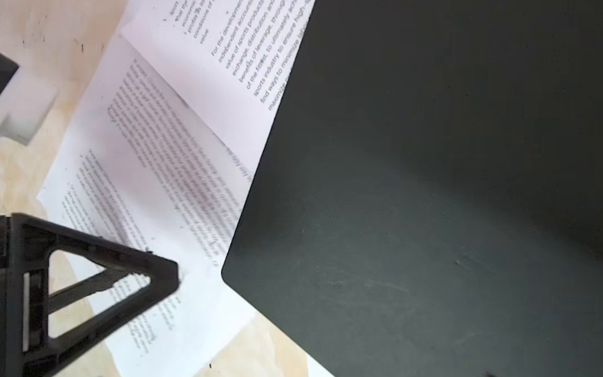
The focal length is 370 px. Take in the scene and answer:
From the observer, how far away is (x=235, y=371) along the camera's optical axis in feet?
0.74

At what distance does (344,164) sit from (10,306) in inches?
5.77

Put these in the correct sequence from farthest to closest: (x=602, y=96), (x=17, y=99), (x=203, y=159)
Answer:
(x=203, y=159)
(x=17, y=99)
(x=602, y=96)

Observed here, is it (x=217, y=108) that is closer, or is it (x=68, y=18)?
(x=217, y=108)

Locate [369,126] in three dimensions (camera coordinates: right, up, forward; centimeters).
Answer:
(3.1, 2.7, 17.5)

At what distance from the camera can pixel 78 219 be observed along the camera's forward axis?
0.30 metres

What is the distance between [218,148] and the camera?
0.729 ft

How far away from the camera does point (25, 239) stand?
0.14 metres

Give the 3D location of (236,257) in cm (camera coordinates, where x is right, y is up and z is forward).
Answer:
(-3.8, -3.8, 21.8)

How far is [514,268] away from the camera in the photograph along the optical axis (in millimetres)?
149

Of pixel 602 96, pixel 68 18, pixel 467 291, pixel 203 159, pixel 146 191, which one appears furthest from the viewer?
pixel 68 18

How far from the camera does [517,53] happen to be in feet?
0.47

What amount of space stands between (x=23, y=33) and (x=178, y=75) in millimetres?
208

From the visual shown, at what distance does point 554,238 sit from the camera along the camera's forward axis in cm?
14.2

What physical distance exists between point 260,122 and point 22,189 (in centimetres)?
27.9

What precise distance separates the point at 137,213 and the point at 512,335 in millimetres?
233

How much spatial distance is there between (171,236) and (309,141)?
11.9 centimetres

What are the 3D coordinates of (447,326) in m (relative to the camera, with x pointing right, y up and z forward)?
(0.062, -0.055, 0.163)

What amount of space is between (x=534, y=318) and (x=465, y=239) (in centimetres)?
3.6

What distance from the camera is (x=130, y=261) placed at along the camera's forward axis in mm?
177

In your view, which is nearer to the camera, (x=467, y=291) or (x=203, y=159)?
(x=467, y=291)

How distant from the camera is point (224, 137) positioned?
0.22 m
